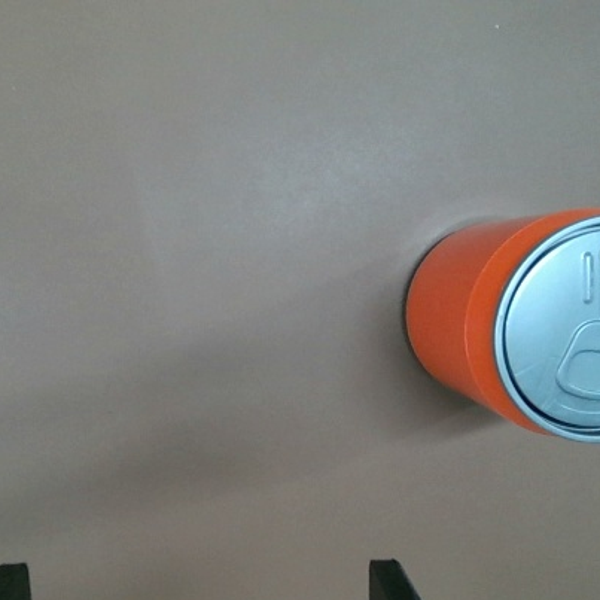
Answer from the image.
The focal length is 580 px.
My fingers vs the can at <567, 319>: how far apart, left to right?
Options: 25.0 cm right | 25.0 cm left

25.0 cm right

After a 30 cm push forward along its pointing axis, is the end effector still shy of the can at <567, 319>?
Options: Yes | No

No

